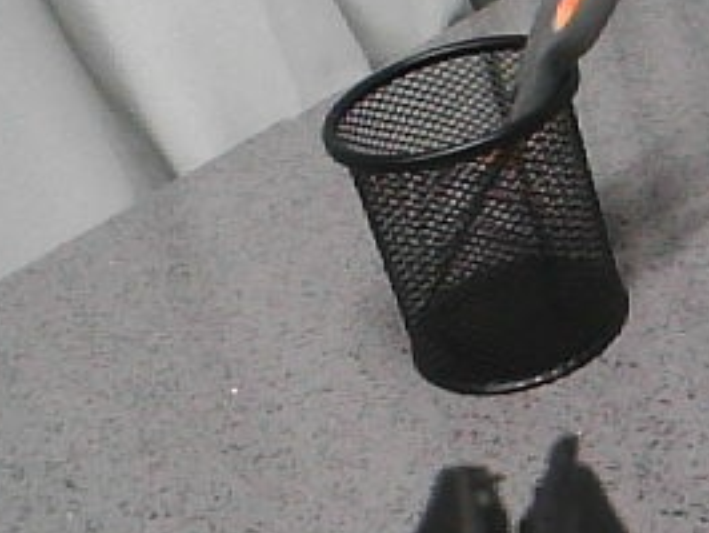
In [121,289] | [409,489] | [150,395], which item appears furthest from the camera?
[121,289]

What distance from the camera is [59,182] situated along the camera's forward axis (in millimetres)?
652

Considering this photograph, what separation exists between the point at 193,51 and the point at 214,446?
257mm

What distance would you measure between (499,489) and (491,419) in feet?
1.107

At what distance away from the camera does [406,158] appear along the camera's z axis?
0.410 meters

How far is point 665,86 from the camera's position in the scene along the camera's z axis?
0.614m

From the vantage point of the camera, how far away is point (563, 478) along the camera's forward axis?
0.107 metres

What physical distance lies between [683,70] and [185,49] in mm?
248

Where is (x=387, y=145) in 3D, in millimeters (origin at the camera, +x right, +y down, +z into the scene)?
(11, -42, 451)

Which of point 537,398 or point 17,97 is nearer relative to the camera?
point 537,398

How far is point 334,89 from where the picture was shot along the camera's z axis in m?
0.714

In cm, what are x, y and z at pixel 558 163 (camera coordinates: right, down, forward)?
(6.6, -3.3, 42.3)

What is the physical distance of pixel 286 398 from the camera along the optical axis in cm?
49.2

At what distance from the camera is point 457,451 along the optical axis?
433 mm

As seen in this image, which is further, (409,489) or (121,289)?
(121,289)

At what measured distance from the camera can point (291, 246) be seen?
59.2cm

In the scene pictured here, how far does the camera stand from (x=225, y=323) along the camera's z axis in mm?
552

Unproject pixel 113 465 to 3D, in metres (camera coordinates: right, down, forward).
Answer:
(-0.085, 0.070, 0.491)

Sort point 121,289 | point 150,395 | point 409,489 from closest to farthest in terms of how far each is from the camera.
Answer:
1. point 409,489
2. point 150,395
3. point 121,289

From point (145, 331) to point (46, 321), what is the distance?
2.26 inches

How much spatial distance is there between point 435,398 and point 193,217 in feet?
0.742

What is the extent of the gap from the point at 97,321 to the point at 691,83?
0.291 metres

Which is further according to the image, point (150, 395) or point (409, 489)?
point (150, 395)
